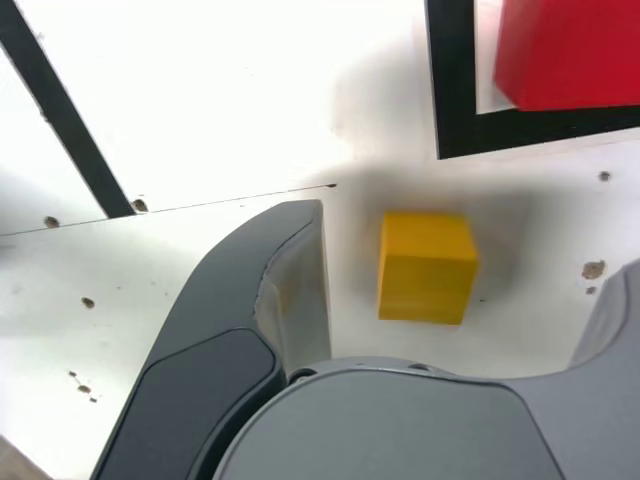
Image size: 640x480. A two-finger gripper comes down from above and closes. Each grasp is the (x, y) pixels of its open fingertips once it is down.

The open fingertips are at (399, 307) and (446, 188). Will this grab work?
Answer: Yes

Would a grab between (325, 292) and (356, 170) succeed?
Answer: No

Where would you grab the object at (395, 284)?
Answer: [[343, 255], [497, 250]]

